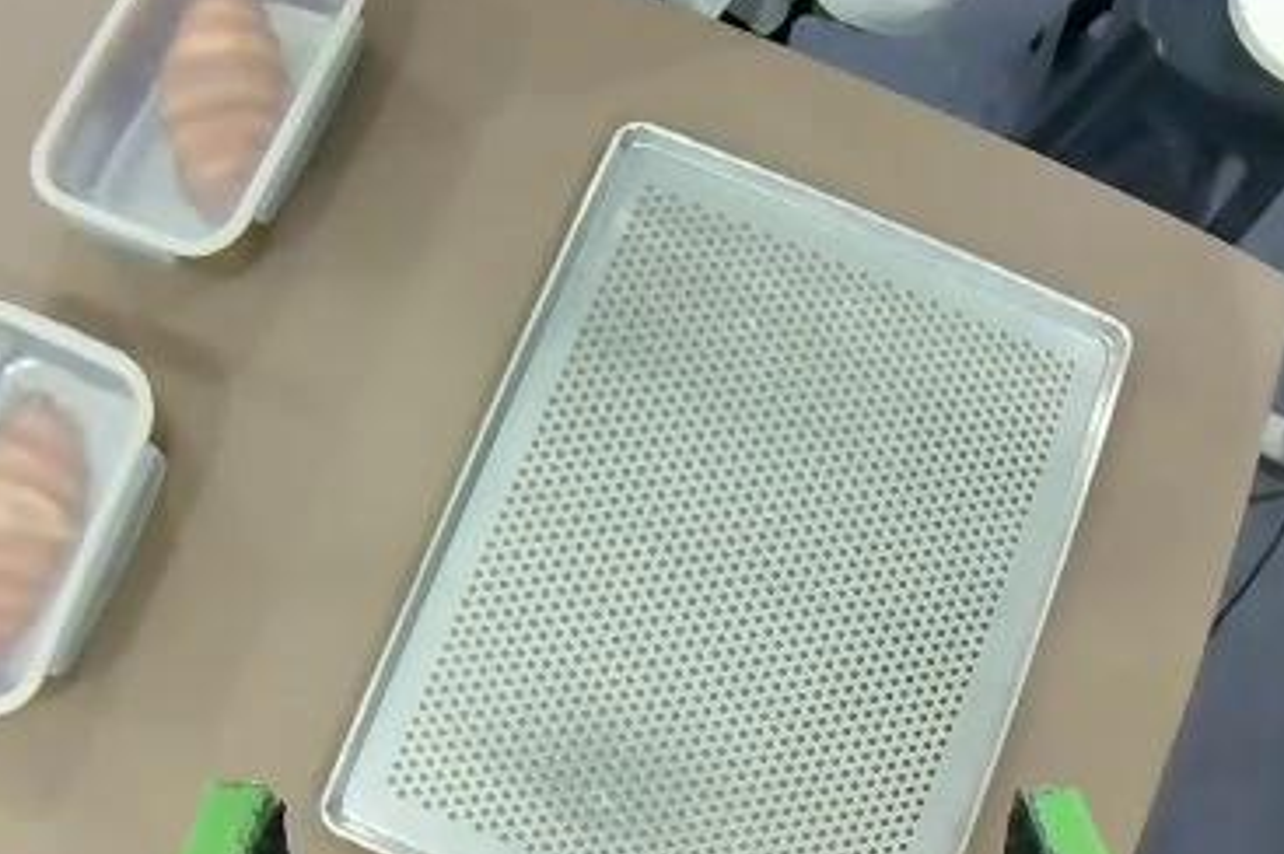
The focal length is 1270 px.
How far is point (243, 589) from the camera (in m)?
0.628
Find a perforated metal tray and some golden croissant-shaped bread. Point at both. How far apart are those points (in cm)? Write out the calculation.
Perforated metal tray: pixel (694, 694), depth: about 62.9 cm
Golden croissant-shaped bread: pixel (8, 526), depth: about 59.3 cm
Offset across the image: about 36.0 cm
Depth offset = 62.9 - 59.3 = 3.6 cm
Distance = sqrt(offset across the image^2 + depth offset^2) = sqrt(36.0^2 + 3.6^2) = 36.2 cm
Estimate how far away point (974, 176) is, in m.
0.692
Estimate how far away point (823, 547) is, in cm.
64.6
